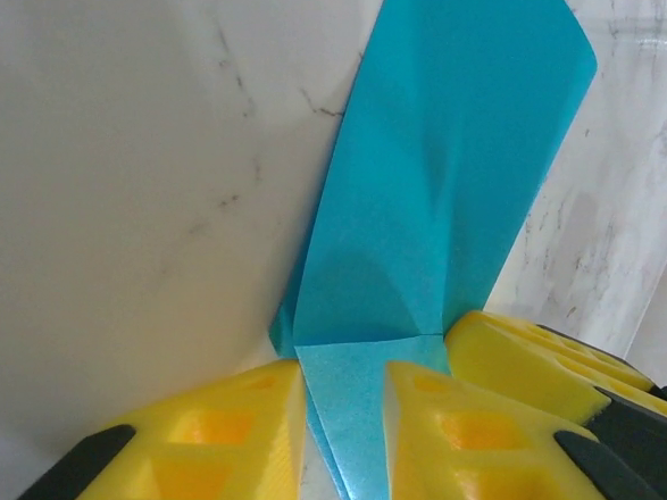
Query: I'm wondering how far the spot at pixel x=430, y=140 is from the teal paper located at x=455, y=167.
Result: 0.6in.
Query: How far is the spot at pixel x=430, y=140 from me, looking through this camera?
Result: 4.1in.
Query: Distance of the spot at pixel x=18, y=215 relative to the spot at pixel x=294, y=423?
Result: 2.2in.
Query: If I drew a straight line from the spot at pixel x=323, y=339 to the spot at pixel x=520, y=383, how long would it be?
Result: 2.2in.
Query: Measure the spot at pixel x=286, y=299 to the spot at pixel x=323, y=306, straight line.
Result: 0.4in.
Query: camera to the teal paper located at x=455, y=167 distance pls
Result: 4.5in.
